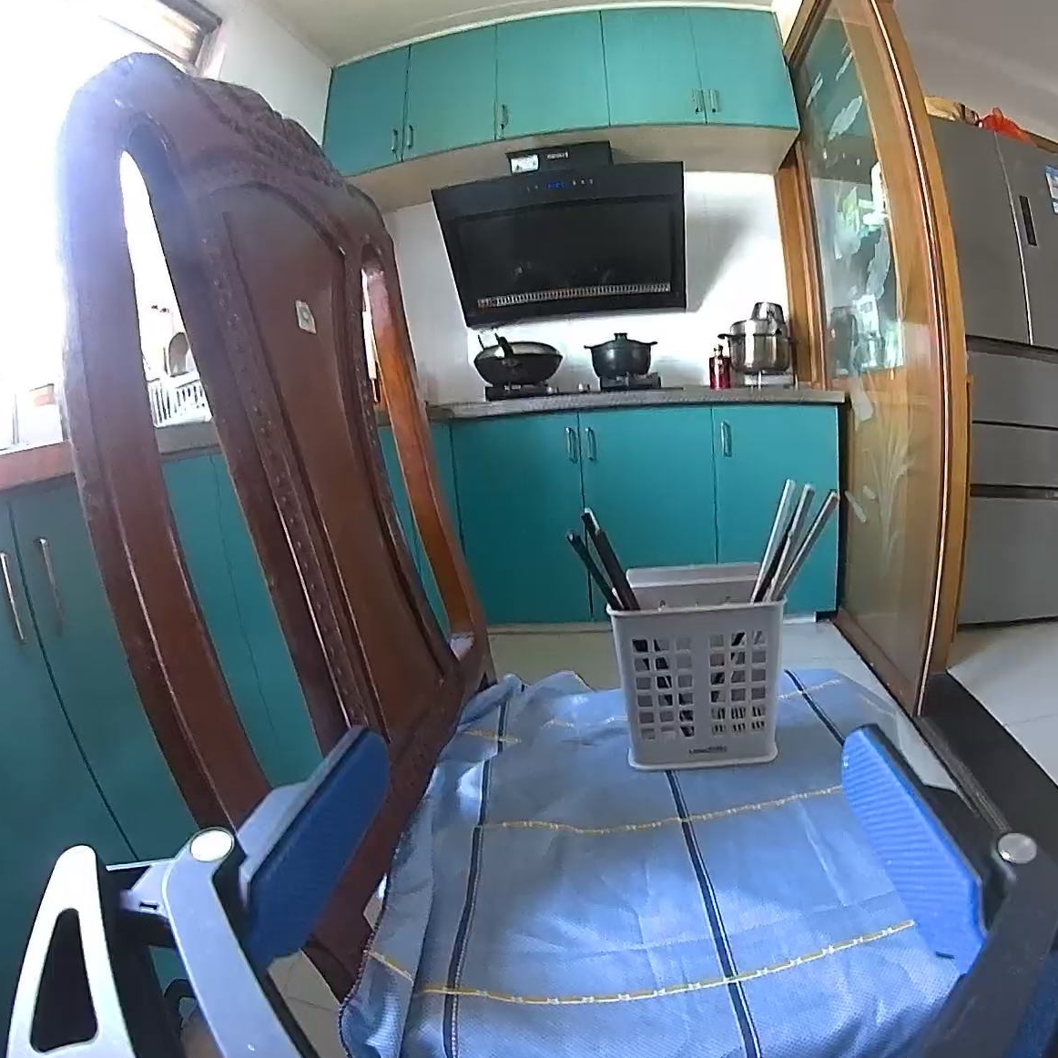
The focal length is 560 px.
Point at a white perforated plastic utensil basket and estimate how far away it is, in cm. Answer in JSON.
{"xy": [700, 670], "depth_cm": 45.1}
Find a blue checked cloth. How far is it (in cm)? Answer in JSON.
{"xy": [690, 966], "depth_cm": 27.4}
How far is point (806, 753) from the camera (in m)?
0.47
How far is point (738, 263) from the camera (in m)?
2.00
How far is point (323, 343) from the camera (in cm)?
35.5
